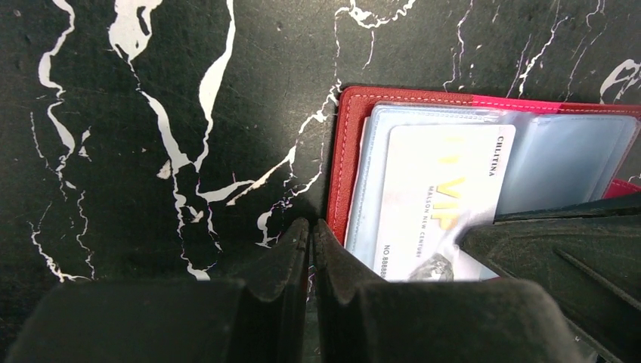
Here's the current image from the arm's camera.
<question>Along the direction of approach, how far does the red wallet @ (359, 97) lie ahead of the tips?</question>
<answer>That'd be 1.0 inches.</answer>
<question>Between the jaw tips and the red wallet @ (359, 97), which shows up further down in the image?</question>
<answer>The jaw tips are further down in the image.</answer>
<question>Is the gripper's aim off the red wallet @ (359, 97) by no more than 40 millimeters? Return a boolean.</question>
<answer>False</answer>
